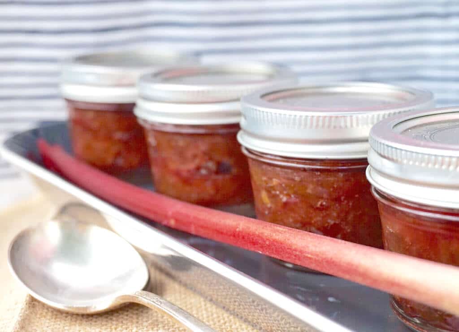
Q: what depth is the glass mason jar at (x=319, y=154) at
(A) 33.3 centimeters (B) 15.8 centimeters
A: A
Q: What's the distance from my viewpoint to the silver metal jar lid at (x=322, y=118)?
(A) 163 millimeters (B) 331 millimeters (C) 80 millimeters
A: B
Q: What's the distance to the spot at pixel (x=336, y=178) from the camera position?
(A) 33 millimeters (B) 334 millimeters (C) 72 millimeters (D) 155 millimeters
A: B
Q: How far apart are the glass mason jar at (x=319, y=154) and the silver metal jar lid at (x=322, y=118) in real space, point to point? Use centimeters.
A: 1.3 centimeters.
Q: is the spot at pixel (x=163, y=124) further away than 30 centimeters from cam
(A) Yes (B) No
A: A
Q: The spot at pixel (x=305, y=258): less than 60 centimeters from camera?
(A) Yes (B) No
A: A
